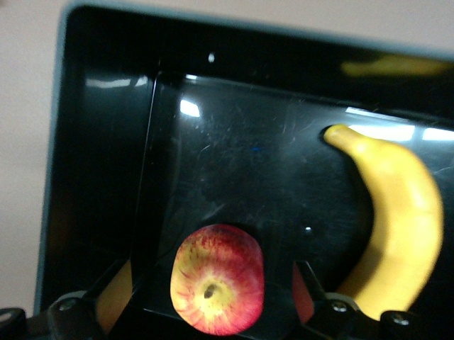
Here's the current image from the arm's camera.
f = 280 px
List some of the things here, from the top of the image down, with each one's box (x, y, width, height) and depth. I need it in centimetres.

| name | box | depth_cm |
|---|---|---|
| black plastic bin | [35, 1, 419, 338] | 23.2 |
| yellow banana | [324, 125, 119, 194] | 17.7 |
| red apple | [170, 225, 95, 110] | 17.5 |

